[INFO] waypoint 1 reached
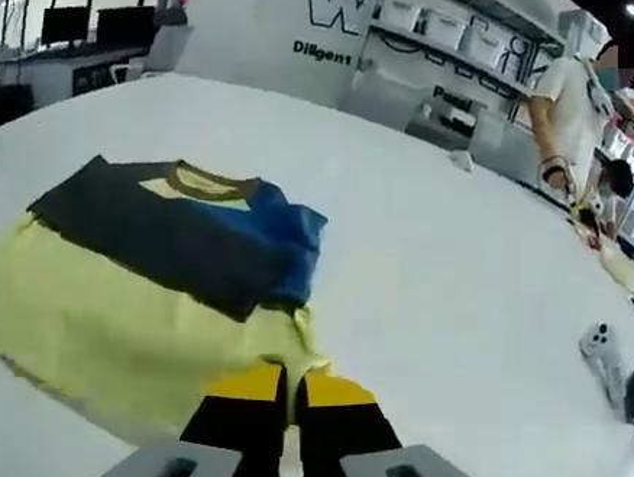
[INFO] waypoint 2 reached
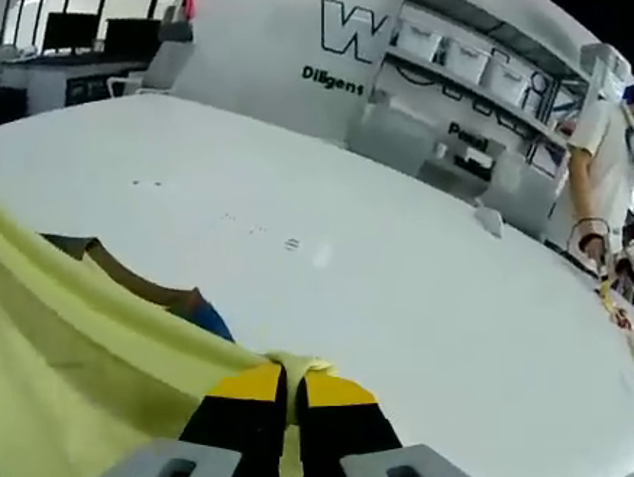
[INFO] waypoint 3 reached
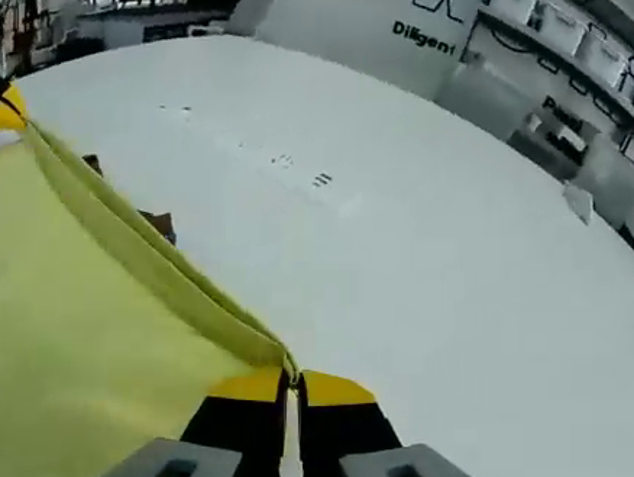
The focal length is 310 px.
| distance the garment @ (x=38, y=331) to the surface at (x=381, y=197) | 28.9 cm |
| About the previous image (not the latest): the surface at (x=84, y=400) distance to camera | 11.7 cm |
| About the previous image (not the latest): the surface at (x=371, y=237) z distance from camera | 44.4 cm |
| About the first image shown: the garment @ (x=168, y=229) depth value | 28.7 cm |
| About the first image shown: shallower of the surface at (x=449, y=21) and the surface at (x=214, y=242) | the surface at (x=214, y=242) |
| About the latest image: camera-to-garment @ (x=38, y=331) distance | 10.5 cm |
